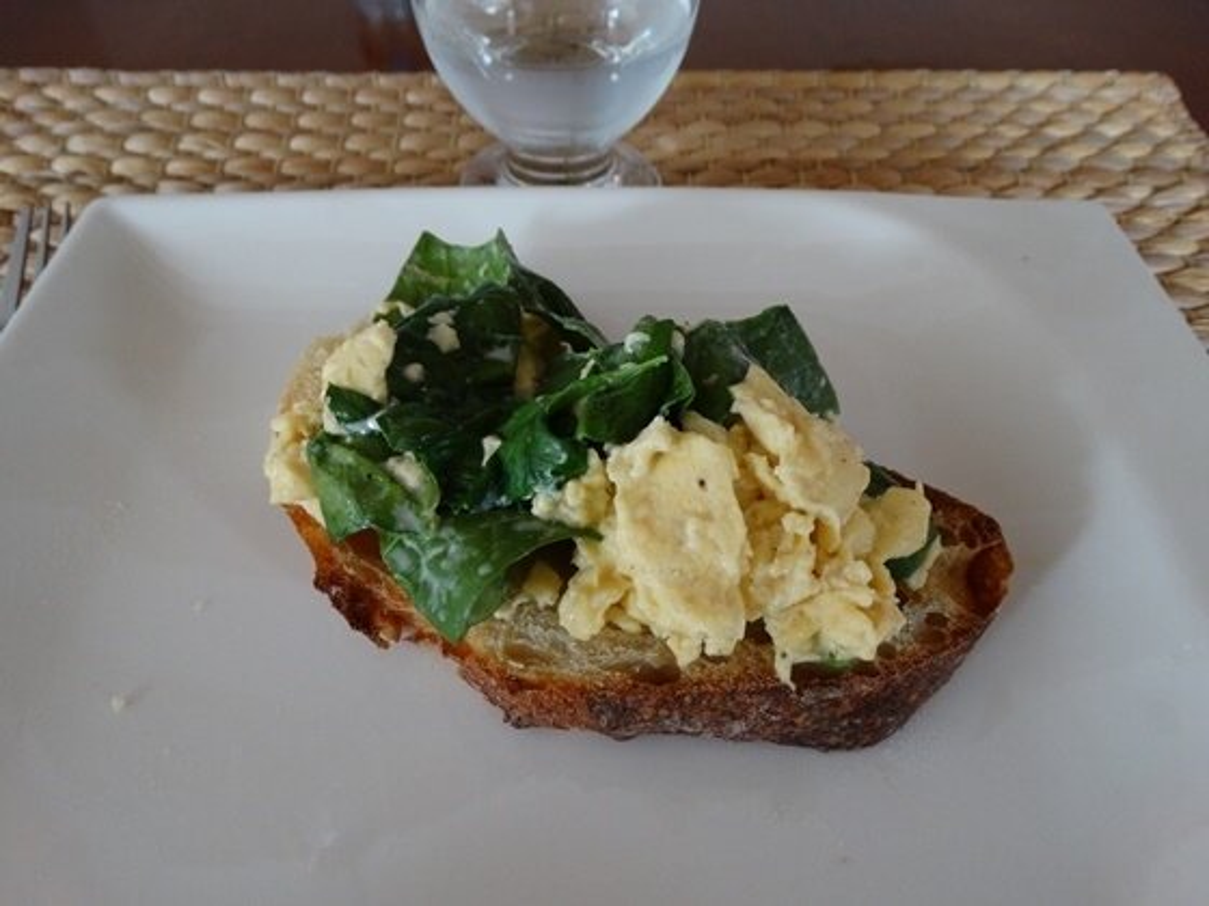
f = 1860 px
[request] Next: the open-faced sandwich @ (622, 512) or the spinach leaf @ (488, 272), which is closer to the camera?
[reply] The open-faced sandwich is the nearer one.
[request] checking depth order, the glass base @ (560, 169) or the toasted bread slice @ (700, 689) nearer the camera?
[reply] It's the toasted bread slice.
[request] In the actual world, the spinach leaf @ (488, 272) is how far from the toasted bread slice @ (700, 689)?
[reply] I get 111mm.
[request] What's the real length of the open-faced sandwich @ (622, 512), longest dimension?
[reply] Looks like 142mm.
[request] How wide must the gripper open to fit around the open-faced sandwich @ (622, 512)?
[reply] roughly 84mm
[request] Does the scrambled egg @ (737, 536) measure less than 30mm from side to side? True or false?
[reply] false
